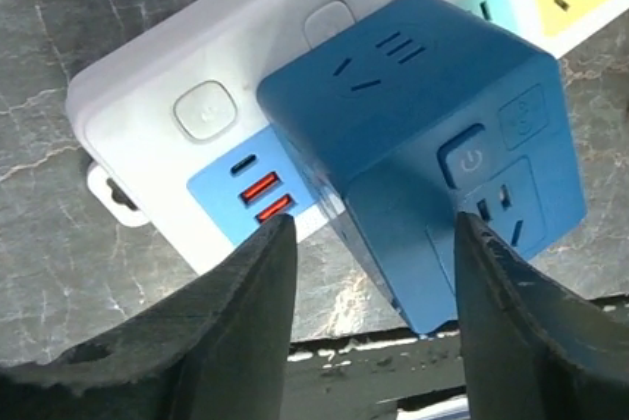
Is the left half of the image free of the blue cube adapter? yes
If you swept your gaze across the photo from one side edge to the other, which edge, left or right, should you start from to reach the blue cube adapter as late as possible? left
